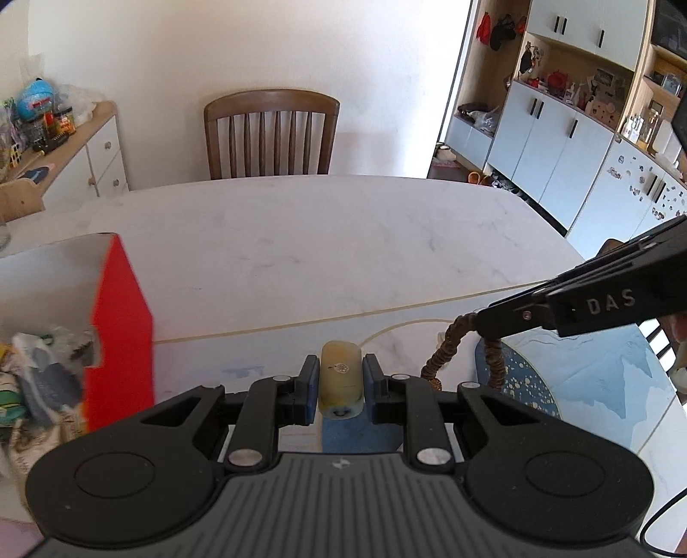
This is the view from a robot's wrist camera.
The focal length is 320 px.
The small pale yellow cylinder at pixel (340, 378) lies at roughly 14.4 centimeters from the camera.
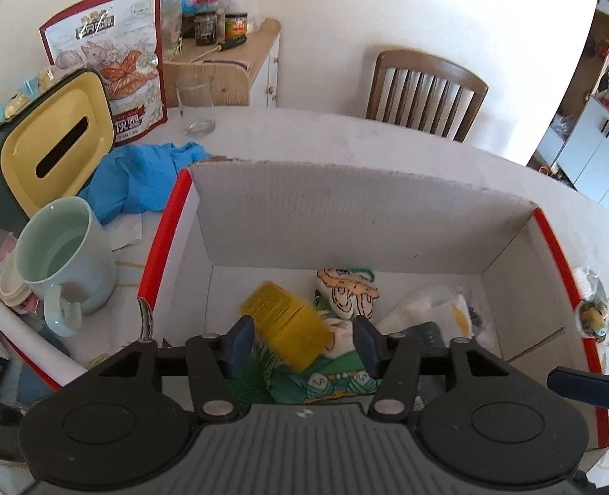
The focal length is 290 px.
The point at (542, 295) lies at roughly 17.7 centimeters from the camera.
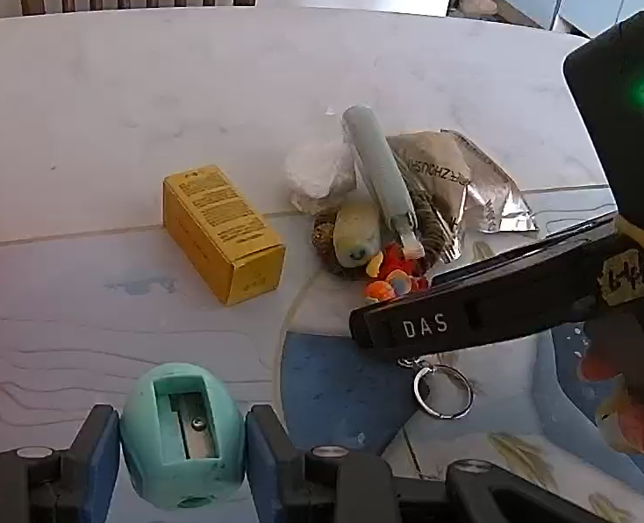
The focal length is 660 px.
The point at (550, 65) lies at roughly 62.4 centimeters from the camera.
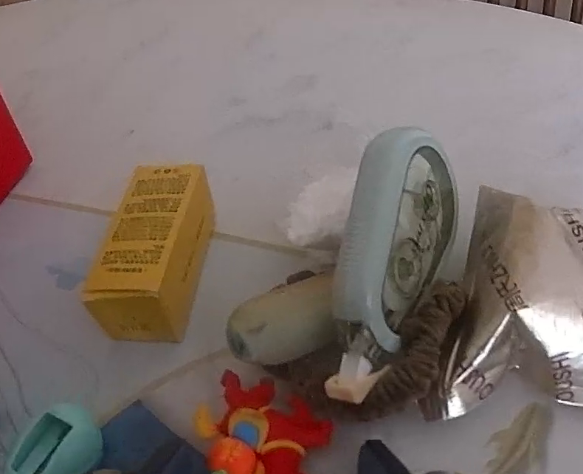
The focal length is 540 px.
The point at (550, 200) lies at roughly 23.7 centimeters from the camera.
